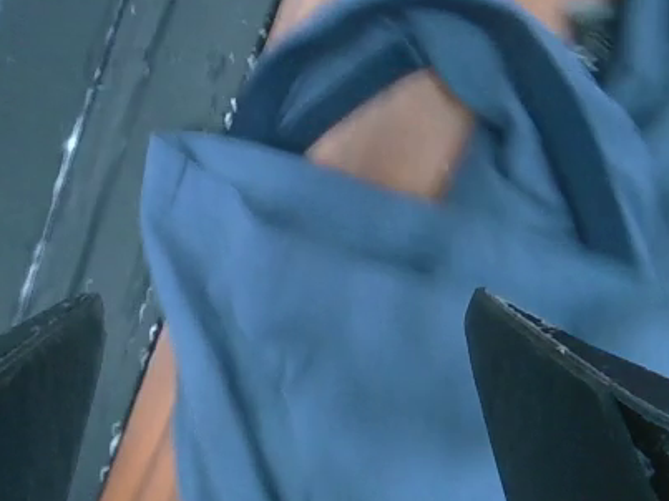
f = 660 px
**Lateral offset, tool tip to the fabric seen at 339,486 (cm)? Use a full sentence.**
The horizontal offset in the image from the tool tip to the fabric seen at 339,486 is 2.1 centimetres to the right.

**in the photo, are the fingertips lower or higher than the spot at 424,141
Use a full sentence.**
In the photo, the fingertips appear lower than the spot at 424,141.

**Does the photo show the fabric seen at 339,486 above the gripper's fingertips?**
No.

